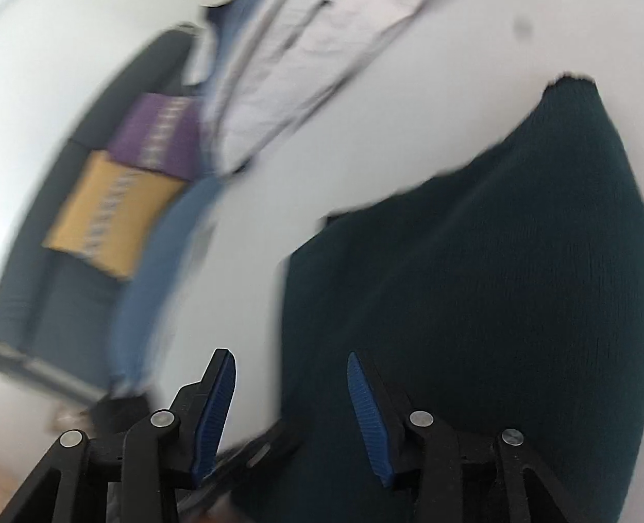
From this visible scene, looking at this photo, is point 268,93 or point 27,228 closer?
point 268,93

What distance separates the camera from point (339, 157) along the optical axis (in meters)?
0.427

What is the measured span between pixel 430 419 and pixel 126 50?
8.178ft

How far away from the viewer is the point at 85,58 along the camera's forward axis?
1.359 metres

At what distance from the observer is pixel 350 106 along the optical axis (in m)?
0.479

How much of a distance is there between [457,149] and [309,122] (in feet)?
1.294

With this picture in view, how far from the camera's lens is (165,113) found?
121.2cm

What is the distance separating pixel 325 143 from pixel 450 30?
10.81 inches

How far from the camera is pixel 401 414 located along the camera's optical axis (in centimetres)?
8.3

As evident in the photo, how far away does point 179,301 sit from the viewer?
2.567ft

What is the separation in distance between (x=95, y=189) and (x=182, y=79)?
881 millimetres

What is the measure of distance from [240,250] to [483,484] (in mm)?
546

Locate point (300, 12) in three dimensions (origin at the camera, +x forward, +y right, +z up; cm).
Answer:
(45.3, -2.8, 45.5)

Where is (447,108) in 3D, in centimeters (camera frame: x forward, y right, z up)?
(29.3, 13.5, 16.2)

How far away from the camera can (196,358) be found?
52.2 centimetres

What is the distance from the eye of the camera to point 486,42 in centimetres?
27.8

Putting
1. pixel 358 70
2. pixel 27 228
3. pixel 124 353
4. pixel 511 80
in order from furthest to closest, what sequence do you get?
pixel 27 228, pixel 124 353, pixel 358 70, pixel 511 80

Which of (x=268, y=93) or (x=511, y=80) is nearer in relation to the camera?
(x=511, y=80)

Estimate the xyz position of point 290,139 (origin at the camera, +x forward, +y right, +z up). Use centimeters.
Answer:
(62.9, -6.2, 25.4)

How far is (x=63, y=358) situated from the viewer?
3.575 ft

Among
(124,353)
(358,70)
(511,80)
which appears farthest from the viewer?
(124,353)

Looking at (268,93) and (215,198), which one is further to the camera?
(215,198)
